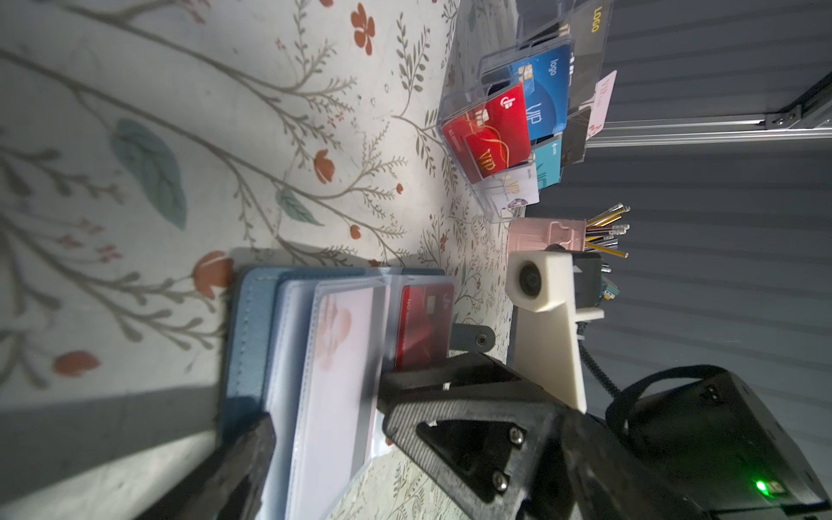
please estimate depth for the red card at 426,300
(Unit: cm) Number only.
Answer:
17.8
Estimate the left/right move needed to align the gripper with the red card at 426,300. (Unit: cm)
Answer:
0.8 right
